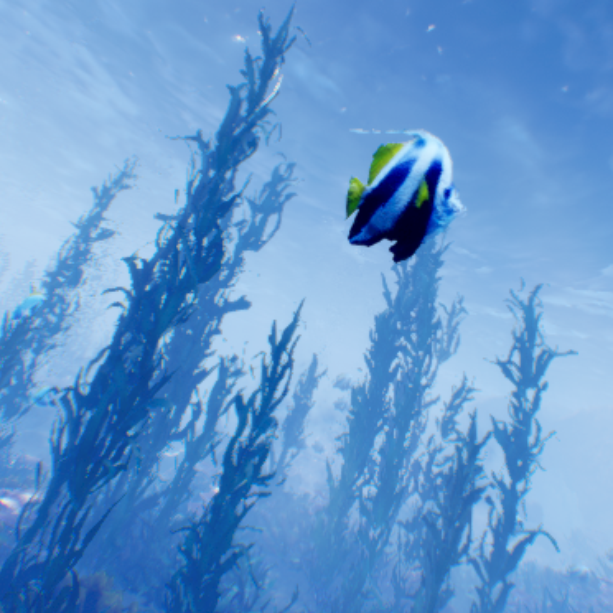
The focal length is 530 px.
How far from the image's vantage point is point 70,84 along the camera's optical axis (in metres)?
21.7

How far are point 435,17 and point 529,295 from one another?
6.58 meters

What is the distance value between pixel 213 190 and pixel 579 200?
13.9 m

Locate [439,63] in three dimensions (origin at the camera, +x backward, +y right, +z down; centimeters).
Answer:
(-1246, 338, -616)

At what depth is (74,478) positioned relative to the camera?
6.36 meters

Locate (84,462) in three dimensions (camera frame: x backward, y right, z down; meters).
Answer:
(-6.18, -2.30, 1.61)

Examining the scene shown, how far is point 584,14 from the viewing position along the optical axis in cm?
949

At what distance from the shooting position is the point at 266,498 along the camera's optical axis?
13.4 meters

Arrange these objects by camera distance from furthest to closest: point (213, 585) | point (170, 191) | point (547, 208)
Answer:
1. point (170, 191)
2. point (547, 208)
3. point (213, 585)

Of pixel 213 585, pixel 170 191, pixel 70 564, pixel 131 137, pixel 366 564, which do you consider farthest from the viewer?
pixel 170 191

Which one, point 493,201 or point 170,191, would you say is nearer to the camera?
point 493,201

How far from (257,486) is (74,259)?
6.85m

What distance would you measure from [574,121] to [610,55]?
2505 mm

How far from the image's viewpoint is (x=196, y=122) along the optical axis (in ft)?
68.5

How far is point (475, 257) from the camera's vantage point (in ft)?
79.2

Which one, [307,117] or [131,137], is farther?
[131,137]

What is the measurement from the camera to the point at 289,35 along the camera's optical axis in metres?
13.6

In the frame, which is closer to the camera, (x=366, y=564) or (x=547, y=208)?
(x=366, y=564)

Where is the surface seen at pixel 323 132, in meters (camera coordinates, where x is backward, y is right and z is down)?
(-17.95, 0.70, -6.13)

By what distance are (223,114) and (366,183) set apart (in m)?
6.01

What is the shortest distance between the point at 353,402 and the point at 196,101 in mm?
13386

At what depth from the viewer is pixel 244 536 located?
11.3 metres

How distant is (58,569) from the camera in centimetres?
627
